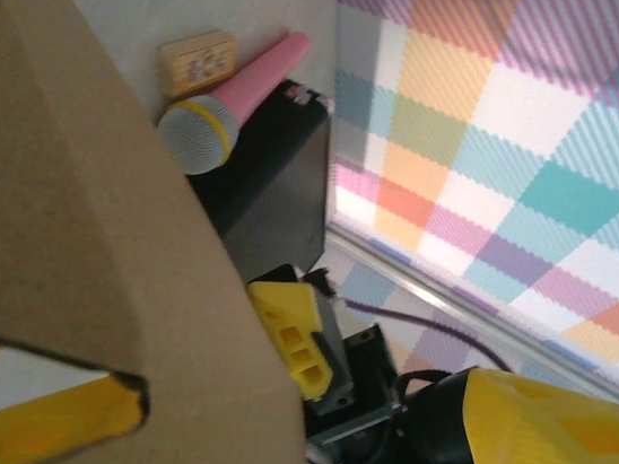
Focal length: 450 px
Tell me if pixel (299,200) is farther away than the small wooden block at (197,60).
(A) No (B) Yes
B
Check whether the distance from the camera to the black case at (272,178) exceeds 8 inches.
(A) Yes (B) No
A
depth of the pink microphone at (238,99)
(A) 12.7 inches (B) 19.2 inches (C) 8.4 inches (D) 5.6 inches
A
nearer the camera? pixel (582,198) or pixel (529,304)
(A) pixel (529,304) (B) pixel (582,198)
B
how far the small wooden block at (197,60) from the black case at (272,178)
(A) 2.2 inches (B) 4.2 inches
B
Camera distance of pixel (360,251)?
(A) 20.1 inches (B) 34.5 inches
B
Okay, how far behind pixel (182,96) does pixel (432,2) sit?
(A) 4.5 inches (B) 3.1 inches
B
